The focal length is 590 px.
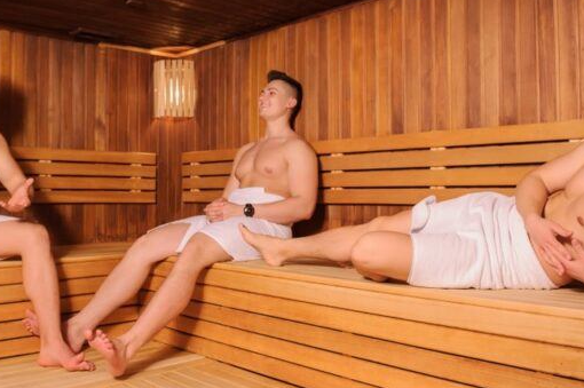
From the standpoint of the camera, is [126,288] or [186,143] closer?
[126,288]

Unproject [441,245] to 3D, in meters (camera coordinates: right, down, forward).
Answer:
(0.50, 0.17, 2.02)

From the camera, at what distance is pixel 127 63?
14.5ft

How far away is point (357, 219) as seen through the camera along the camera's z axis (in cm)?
342

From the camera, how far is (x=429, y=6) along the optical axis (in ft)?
10.3

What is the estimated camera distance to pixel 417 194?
312 cm

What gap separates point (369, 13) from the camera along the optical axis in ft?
11.1

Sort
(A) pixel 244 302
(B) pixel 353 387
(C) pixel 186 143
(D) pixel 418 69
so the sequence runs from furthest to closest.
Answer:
(C) pixel 186 143
(D) pixel 418 69
(A) pixel 244 302
(B) pixel 353 387

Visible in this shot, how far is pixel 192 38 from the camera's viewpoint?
4.23 meters

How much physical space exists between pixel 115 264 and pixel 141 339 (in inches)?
37.1

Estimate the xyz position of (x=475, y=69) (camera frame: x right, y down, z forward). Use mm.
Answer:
(903, -619, 2978)

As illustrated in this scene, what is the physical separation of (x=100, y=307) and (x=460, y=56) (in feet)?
7.00

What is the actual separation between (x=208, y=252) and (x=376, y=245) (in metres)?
0.90

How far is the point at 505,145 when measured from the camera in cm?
284

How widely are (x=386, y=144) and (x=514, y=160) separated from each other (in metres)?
0.70

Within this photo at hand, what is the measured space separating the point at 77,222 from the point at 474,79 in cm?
278

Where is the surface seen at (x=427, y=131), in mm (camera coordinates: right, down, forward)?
(704, -330, 3134)

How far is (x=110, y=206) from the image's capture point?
4293 mm

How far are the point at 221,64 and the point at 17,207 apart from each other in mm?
2069

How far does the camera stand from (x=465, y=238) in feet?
6.82

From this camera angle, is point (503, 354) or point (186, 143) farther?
point (186, 143)

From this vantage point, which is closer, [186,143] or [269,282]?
[269,282]

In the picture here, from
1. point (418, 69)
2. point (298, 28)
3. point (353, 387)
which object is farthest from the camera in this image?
point (298, 28)
